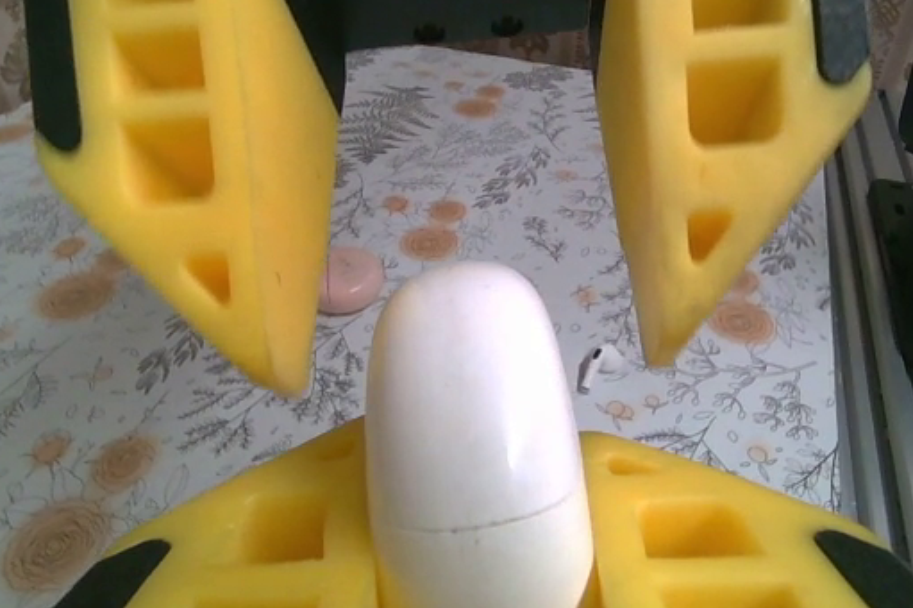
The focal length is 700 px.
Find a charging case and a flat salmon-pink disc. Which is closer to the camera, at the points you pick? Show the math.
Charging case: at (477, 419), depth: about 5.9 cm
Flat salmon-pink disc: at (349, 281), depth: about 40.9 cm
Compare the depths: 5.9 < 40.9
Answer: charging case
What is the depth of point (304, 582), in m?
0.057
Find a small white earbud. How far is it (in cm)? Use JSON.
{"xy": [604, 365], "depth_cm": 37.3}
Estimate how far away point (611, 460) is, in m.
0.077
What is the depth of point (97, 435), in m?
0.335
